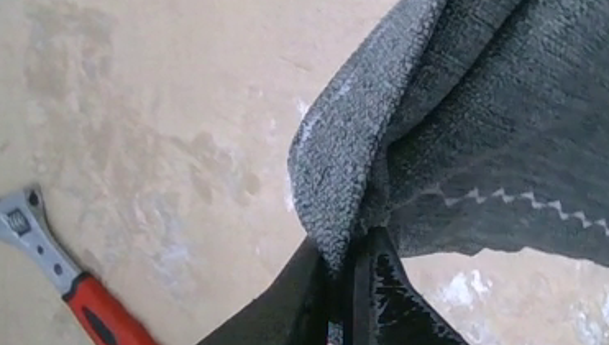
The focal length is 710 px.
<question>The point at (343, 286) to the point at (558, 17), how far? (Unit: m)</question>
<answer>0.091 meters</answer>
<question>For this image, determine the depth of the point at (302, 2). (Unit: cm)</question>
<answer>42.7 centimeters</answer>
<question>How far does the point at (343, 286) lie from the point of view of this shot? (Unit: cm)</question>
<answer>11.4 centimeters</answer>
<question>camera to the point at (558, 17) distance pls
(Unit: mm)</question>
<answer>161 millimeters</answer>
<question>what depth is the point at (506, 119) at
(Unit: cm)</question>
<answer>16.9 centimeters</answer>
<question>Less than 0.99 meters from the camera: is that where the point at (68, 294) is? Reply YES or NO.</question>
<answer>YES</answer>
